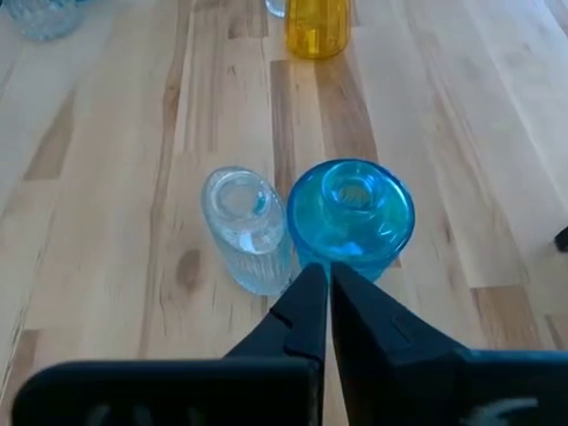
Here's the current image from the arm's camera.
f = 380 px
Of the teal vase @ column 352, row 219 and the surface at column 249, row 52, which lies nearer to the camera? -> the teal vase @ column 352, row 219
Find the depth of the surface at column 156, row 102. Give it in cm. -> approx. 36.5 cm
Depth comparison between the surface at column 369, row 191 and the surface at column 153, row 317: which is farther? -> the surface at column 153, row 317
Estimate the camera's range to the surface at column 70, row 281. Give it in cm. -> approx. 27.8 cm
Checking: how far is the surface at column 118, row 178 from my camera right now in cm? -> approx. 32.2 cm
